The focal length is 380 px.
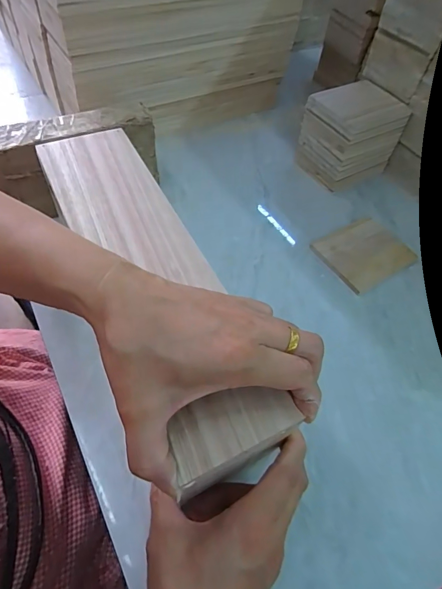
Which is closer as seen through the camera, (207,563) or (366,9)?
(207,563)

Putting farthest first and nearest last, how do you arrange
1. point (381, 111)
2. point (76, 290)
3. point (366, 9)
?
point (366, 9)
point (381, 111)
point (76, 290)

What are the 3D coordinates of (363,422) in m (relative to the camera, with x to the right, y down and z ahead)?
(0.137, 0.122, 0.364)

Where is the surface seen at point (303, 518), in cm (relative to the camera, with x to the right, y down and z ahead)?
(6.8, 18.4, 31.1)

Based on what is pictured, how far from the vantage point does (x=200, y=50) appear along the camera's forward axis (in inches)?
20.23

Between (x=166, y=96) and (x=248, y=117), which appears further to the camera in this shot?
(x=248, y=117)

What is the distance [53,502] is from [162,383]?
8.42 inches

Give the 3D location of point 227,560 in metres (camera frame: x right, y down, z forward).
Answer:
(0.004, 0.155, 0.222)

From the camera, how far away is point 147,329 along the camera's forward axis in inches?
8.18

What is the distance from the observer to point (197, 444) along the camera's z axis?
22.6cm

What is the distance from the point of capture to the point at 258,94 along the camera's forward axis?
633mm

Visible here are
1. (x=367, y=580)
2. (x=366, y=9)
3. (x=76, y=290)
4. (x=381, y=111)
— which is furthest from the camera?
(x=366, y=9)

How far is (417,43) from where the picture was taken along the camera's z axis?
0.47 metres

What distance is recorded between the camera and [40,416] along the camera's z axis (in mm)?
379

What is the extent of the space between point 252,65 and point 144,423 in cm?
56.8

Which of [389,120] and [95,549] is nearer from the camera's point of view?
[95,549]

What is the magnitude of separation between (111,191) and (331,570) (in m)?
0.36

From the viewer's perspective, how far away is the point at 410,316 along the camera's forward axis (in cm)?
44.3

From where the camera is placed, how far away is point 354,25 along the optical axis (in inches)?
25.38

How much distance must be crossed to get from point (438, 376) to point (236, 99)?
1.638ft

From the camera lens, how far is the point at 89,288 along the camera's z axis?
0.21 meters

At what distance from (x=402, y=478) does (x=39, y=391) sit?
0.36 m

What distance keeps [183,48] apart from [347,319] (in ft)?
1.34
